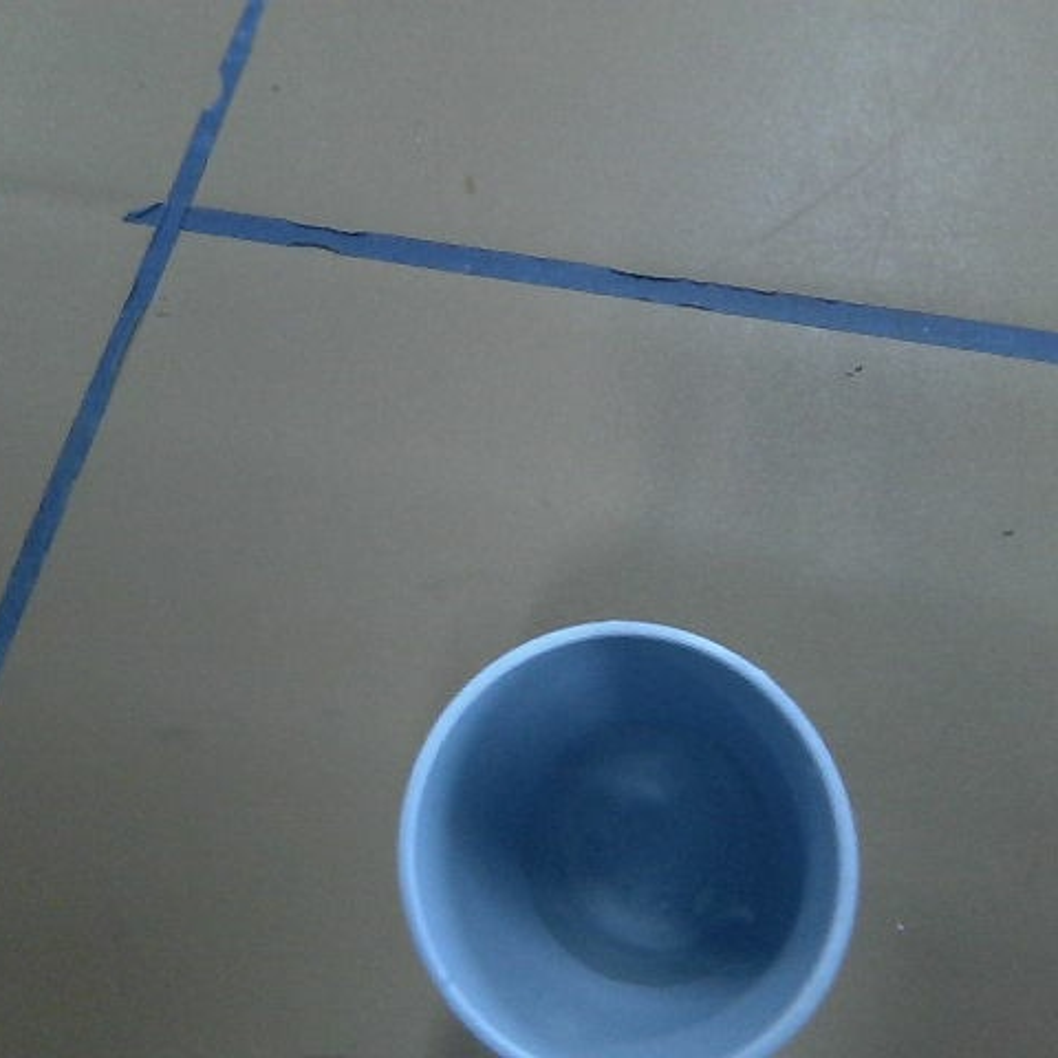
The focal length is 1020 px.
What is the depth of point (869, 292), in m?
0.32
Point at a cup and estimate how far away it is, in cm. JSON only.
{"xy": [629, 838], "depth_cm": 26.7}
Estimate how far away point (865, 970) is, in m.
0.26
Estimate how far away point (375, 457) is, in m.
0.32
